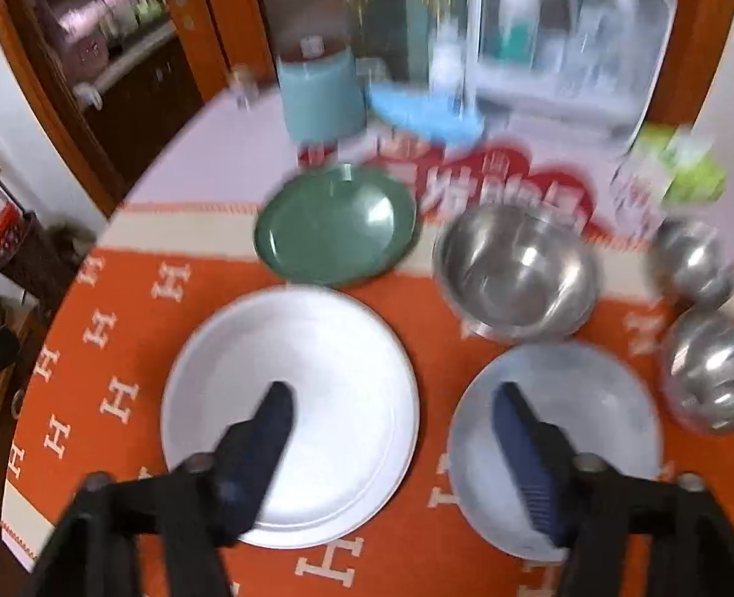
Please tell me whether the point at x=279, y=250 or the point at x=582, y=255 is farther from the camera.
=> the point at x=279, y=250
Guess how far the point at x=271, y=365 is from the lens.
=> around 32.7 cm
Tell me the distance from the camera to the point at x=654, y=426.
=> around 22.4 cm
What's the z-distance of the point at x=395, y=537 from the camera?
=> around 24.5 cm
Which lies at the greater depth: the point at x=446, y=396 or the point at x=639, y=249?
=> the point at x=639, y=249
